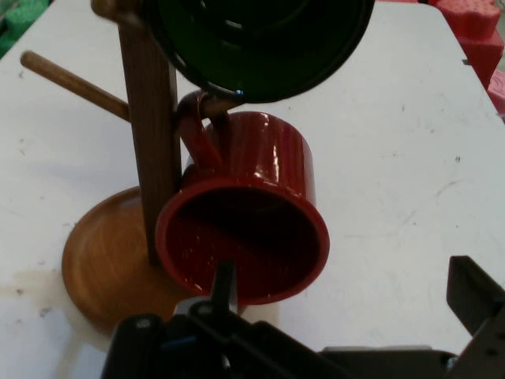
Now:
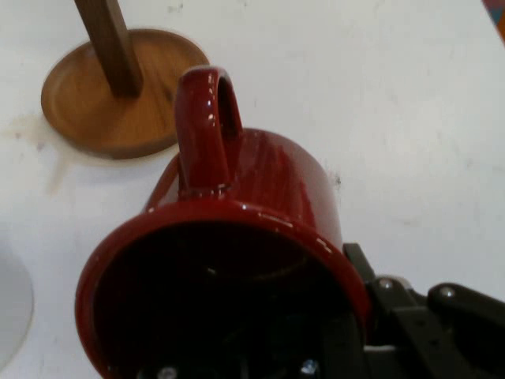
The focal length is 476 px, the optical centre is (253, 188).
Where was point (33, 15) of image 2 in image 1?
[63, 144]
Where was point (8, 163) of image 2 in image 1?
[5, 333]
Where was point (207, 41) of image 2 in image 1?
hidden
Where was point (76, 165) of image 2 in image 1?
[89, 348]
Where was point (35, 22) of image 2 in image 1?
[64, 153]
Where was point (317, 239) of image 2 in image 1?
moved
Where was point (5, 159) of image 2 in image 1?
[2, 328]
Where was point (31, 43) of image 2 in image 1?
[56, 177]
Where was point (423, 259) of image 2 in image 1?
out of view
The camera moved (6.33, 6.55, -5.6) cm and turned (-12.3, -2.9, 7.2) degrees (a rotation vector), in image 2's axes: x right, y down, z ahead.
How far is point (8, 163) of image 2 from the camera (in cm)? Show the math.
In image 1: (5, 333)
Lens distortion: small
With the camera's turn undone = (5, 333) rotated by (12.3, 2.9, -7.2) degrees = (58, 251)
Parallax in y = 251 − 163 = 88 px
Pixels from centre = 251 − 188 = 63 px
Depth = (focal length × move down − pixels from centre × move ahead) ÷ parallax = (476 × 6.55 − 63 × (-5.6)) ÷ 88 = (3117.8 − (-352.8)) ÷ 88 = 3470.6 ÷ 88 = 39.4 cm
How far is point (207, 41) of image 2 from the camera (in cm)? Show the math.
In image 1: hidden, so can't triangulate
Estimated depth ≈ 47.1 cm
